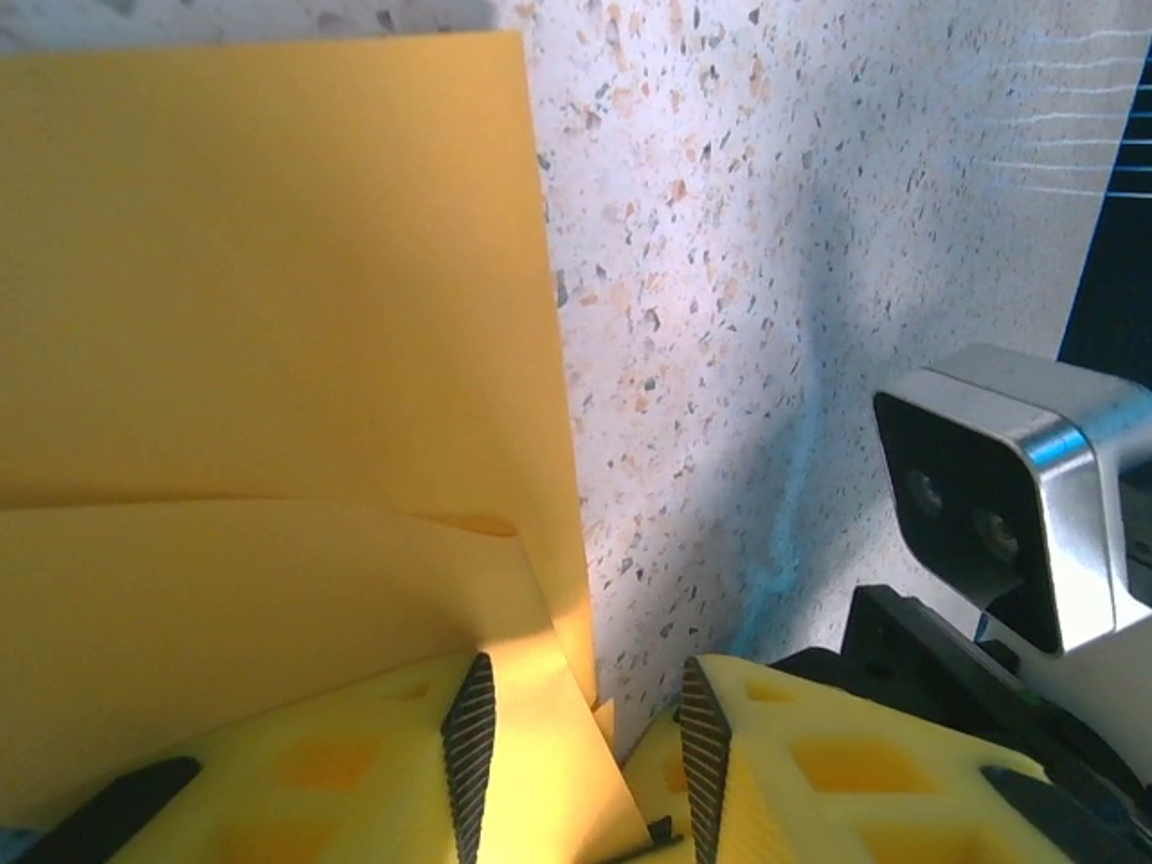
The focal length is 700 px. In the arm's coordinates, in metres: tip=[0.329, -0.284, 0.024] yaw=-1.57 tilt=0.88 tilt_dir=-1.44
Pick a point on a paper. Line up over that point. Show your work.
Paper: at (278, 288)
Spot straight below the gripper: (530, 655)
Error right in the image ≈ -0.027 m
Error up in the image ≈ 0.055 m
Image right, in the arm's axes = (cos(yaw), sin(yaw)) = (cos(-1.57), sin(-1.57)) = (0.001, -1.000)
Image up, in the arm's axes = (-sin(yaw), cos(yaw)) = (1.000, 0.001)
Move = error right × image right + error up × image up = -0.027 × (0.001, -1.000) + 0.055 × (1.000, 0.001) = (0.055, 0.027) m
Target = tip + move = (0.329, -0.284) + (0.055, 0.027) = (0.384, -0.257) m
Distance to move = √(0.055² + 0.027²) = 0.061 m
Already lined up (within 0.02 m)? 0.061 ≥ 0.02, so no
